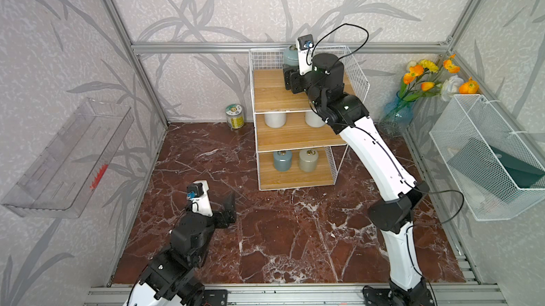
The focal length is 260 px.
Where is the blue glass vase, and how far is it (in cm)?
(396, 118), 112.6 cm
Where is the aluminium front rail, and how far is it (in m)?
(487, 303), 0.764 m
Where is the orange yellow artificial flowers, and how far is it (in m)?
(423, 78), 1.058 m
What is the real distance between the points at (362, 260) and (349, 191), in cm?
25.5
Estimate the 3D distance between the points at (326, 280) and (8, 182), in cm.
84.6
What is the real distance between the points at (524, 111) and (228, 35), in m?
0.95
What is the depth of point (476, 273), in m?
0.85
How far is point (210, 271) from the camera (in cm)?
81.1
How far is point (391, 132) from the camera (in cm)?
116.8
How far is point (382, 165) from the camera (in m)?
0.53
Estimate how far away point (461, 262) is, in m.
0.85
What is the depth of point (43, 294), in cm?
62.6
